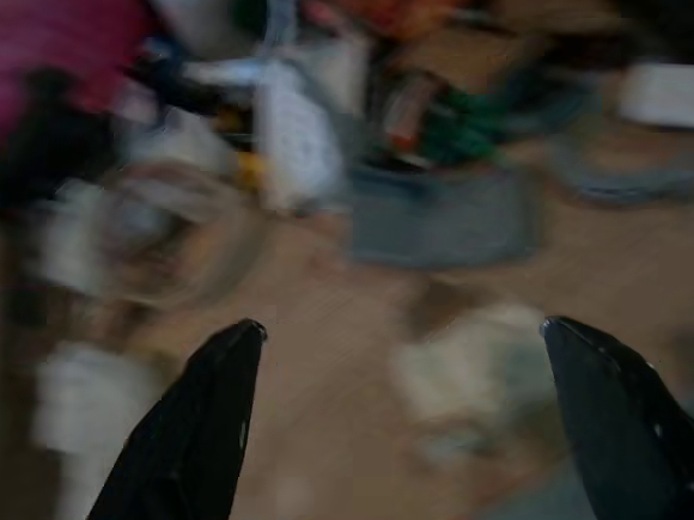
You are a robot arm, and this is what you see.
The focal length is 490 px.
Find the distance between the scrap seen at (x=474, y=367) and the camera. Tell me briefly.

Looks like 18.6 cm.

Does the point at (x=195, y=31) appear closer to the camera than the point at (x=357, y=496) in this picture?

no

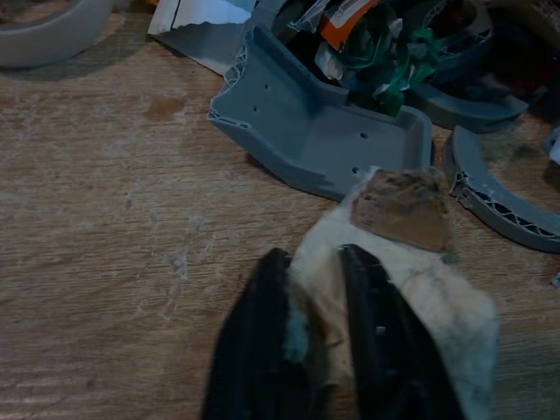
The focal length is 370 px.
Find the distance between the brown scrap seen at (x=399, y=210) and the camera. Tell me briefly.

Looks like 11.6 cm.

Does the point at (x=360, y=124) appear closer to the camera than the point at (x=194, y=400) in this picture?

no

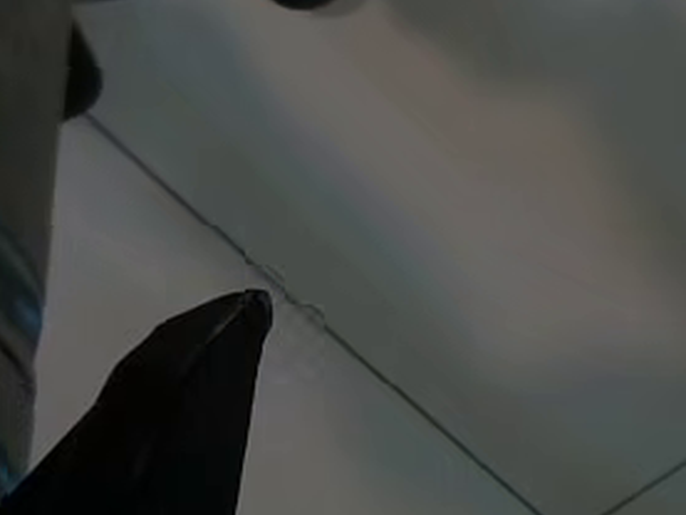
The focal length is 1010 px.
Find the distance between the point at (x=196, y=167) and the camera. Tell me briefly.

Looks like 63.4 cm.

